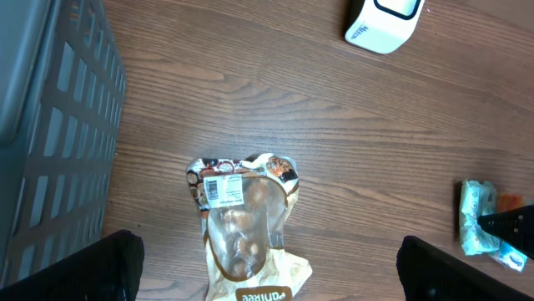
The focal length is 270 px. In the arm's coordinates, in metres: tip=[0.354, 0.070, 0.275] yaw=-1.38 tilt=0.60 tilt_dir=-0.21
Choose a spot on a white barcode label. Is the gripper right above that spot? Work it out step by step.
White barcode label: at (223, 186)
Going straight down, the gripper lands at: (214, 196)
Offset right in the image: about 0.009 m
Offset up in the image: about 0.011 m
Image right, in the arm's axes = (cos(yaw), sin(yaw)) = (cos(-1.38), sin(-1.38)) = (0.190, -0.982)
Image up, in the arm's axes = (-sin(yaw), cos(yaw)) = (0.982, 0.190)
Move = offset right * image right + offset up * image up = 0.009 * (0.190, -0.982) + 0.011 * (0.982, 0.190) = (0.013, -0.007) m
Target = tip + move = (0.354, 0.070) + (0.013, -0.007) = (0.367, 0.063) m
Length of the move = sqrt(0.013^2 + (-0.007)^2) = 0.015 m
Lined up (within 0.02 m)? 0.015 < 0.02, so yes
